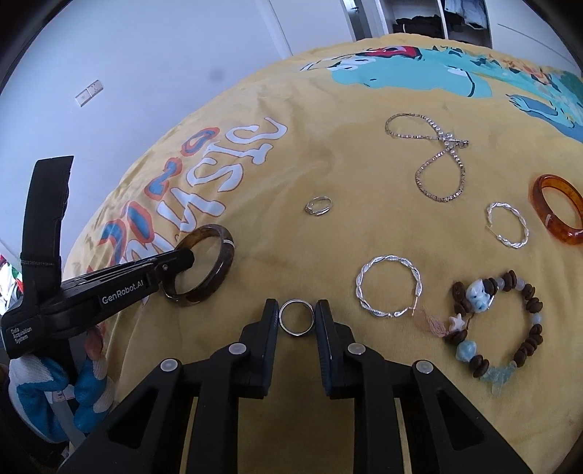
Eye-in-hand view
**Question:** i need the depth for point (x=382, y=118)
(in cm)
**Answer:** about 20.8cm

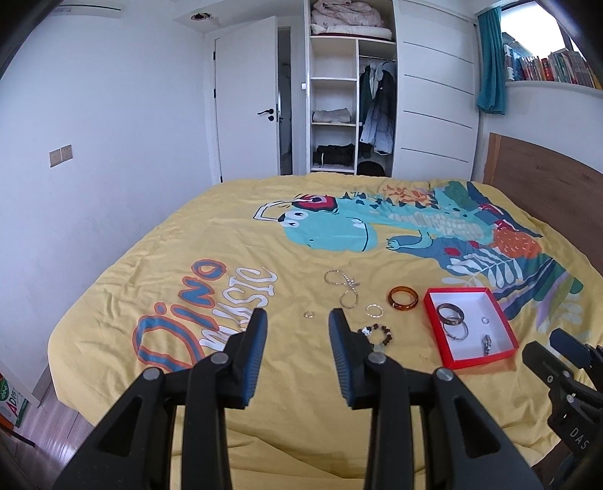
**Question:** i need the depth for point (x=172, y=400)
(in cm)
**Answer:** about 6.3cm

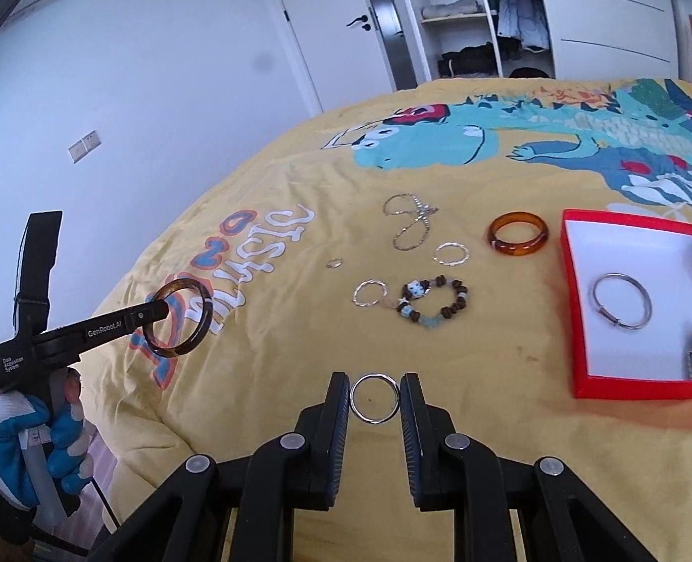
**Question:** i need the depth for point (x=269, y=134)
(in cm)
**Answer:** about 204.9cm

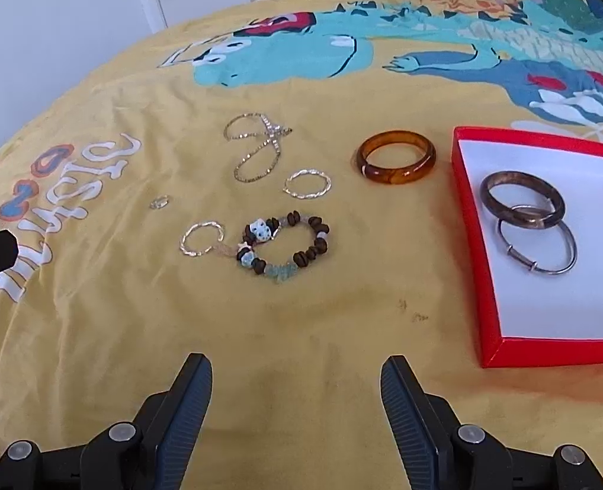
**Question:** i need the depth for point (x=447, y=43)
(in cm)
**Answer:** about 53.0cm

